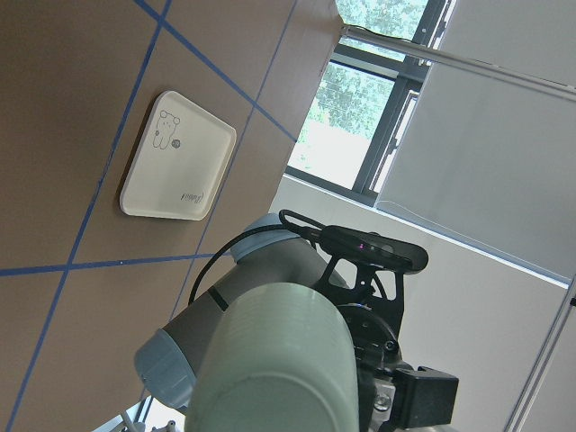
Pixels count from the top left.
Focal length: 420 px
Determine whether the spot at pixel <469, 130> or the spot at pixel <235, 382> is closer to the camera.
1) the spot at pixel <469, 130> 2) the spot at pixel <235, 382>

2

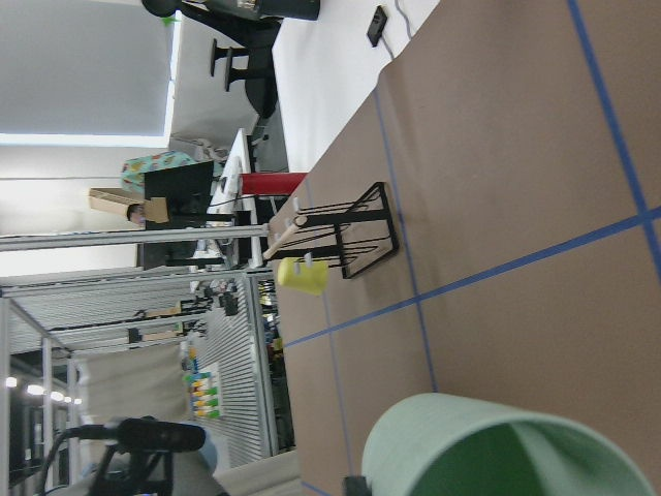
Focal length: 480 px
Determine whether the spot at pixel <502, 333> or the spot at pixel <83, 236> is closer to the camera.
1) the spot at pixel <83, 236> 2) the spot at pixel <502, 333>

2

